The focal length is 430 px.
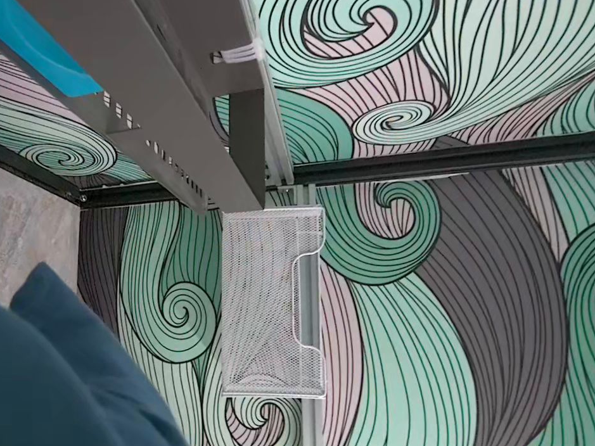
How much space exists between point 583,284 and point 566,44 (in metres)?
0.342

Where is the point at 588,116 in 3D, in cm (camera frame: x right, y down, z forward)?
(34.4, -11.9, 68.3)

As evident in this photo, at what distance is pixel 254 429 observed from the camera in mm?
716

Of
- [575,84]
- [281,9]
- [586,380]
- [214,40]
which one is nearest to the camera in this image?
[214,40]

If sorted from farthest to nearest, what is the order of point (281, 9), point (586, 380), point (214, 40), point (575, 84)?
point (586, 380), point (575, 84), point (281, 9), point (214, 40)

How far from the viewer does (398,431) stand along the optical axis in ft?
2.299

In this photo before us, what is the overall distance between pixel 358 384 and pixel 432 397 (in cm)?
10.2

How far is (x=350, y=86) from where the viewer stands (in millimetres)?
530

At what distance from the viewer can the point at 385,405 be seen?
707 mm

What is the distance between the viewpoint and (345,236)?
74.9 centimetres

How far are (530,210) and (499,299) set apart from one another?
4.95 inches

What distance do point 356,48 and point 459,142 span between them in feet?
1.022

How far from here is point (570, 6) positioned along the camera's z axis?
0.455 metres

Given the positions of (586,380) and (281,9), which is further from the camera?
(586,380)

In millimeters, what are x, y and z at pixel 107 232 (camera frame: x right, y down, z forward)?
(-372, 17, 783)

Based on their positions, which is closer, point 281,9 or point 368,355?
point 281,9

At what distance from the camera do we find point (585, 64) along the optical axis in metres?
0.551

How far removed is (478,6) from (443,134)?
0.265 meters

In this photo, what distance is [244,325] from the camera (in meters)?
0.661

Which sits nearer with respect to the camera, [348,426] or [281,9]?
[281,9]

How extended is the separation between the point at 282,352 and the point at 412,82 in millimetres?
372

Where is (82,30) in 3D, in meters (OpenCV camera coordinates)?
(-0.072, -0.062, 0.135)

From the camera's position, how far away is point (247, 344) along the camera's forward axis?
0.656 m
